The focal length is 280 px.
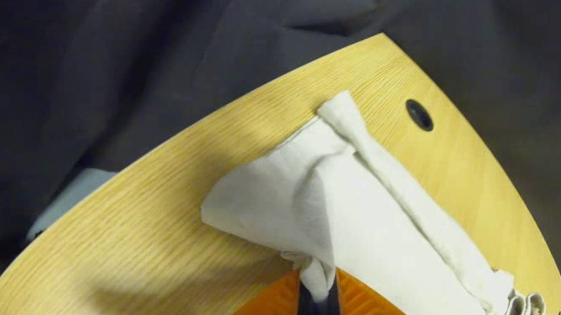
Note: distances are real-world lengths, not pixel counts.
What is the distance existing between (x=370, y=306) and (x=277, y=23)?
0.419m

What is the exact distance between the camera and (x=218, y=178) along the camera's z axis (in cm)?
19.1

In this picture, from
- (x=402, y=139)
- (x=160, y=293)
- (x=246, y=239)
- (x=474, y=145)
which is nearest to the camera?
(x=160, y=293)

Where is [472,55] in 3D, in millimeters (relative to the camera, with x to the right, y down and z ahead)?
(314, -200, 336)

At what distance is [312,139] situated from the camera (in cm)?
24.4

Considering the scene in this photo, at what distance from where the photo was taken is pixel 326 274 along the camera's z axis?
0.129 m

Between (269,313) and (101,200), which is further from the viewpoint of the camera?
(101,200)

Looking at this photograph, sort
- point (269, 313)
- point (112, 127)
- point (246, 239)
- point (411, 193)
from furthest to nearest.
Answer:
point (112, 127)
point (411, 193)
point (246, 239)
point (269, 313)

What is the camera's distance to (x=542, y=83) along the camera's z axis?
26.9cm

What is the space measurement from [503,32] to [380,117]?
284mm

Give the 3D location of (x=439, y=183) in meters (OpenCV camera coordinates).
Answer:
(0.205, 0.038, 0.304)

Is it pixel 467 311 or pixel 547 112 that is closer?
pixel 467 311

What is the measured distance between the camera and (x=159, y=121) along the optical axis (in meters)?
0.631

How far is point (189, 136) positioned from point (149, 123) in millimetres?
532

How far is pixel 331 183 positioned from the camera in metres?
0.226

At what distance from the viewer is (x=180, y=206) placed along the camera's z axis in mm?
171

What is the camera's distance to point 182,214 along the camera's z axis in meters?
0.169

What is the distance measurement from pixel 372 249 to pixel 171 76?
0.524 metres

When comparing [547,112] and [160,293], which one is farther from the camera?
[547,112]

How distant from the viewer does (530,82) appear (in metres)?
0.287

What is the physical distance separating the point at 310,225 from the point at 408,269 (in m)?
0.117

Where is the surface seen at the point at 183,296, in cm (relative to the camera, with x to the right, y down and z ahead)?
(-6.5, 9.8, 14.2)

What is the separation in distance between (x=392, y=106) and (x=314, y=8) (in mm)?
207
